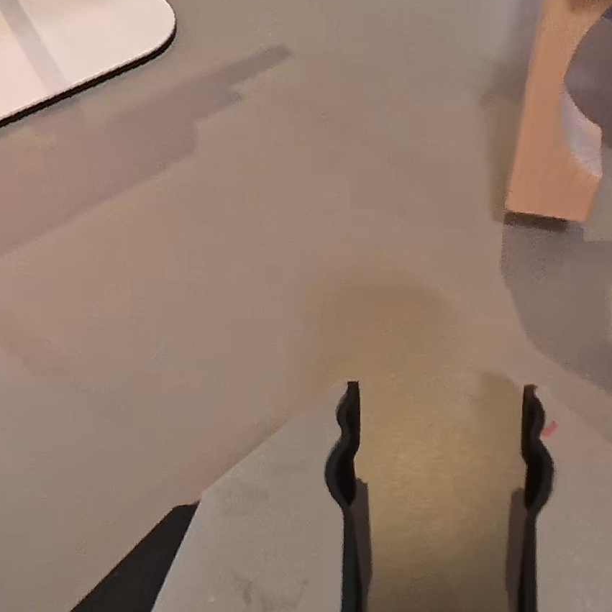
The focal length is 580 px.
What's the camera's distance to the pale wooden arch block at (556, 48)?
about 16.5 cm
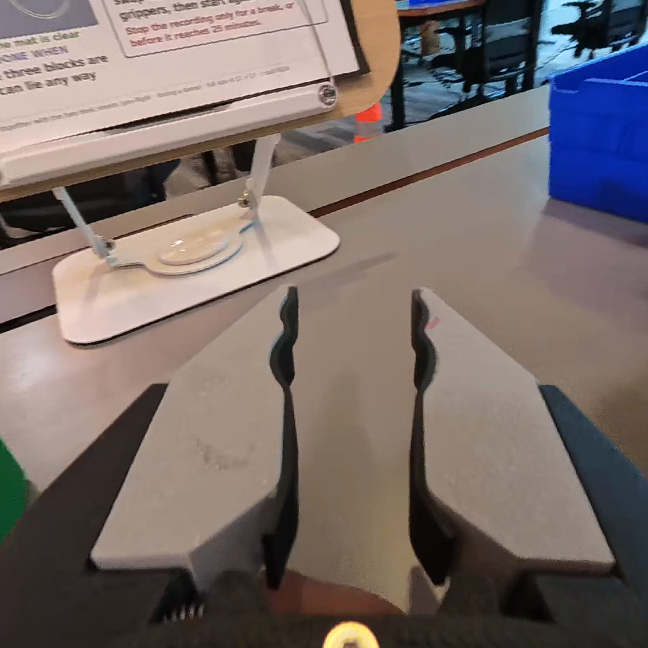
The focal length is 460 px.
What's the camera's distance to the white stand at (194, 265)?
about 39.0 cm
